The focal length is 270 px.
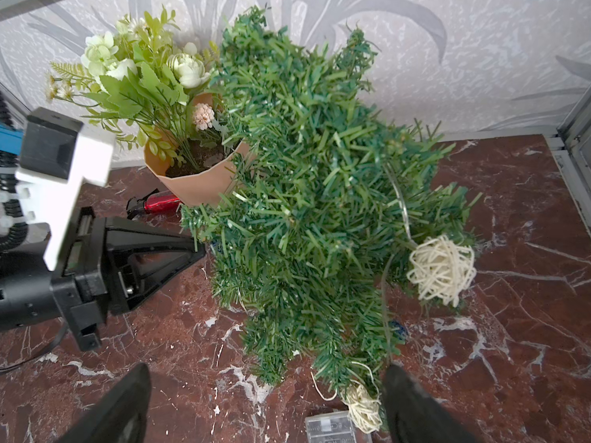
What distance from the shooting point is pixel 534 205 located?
0.471 metres

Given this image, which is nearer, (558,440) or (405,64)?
(558,440)

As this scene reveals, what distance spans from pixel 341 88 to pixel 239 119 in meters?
0.065

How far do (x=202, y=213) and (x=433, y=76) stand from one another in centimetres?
50.3

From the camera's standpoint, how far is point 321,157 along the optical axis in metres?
0.143

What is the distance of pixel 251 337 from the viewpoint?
271 mm

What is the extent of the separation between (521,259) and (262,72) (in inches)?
18.33

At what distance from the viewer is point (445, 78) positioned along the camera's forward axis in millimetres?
508

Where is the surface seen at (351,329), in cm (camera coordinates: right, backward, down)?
(4.3, -21.9, 8.1)

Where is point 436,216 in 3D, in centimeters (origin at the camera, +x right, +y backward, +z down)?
(10.1, -20.9, -0.4)

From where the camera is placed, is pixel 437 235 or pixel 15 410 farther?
pixel 15 410

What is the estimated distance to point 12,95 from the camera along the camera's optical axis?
586 millimetres

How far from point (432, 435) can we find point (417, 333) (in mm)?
371

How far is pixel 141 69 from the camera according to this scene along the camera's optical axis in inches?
12.41

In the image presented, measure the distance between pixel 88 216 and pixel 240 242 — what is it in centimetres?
15.1

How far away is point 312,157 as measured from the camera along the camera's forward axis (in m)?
0.148

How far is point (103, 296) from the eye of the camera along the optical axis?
0.566 feet

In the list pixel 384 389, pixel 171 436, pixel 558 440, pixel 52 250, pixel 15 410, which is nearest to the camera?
pixel 384 389

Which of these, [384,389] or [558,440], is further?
[558,440]

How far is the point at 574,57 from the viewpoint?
47.1 cm

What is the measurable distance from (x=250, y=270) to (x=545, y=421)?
398 mm

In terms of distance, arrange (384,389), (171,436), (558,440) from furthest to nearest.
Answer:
(171,436)
(558,440)
(384,389)

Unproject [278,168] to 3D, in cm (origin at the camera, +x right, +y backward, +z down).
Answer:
(-1.1, -16.6, -3.1)
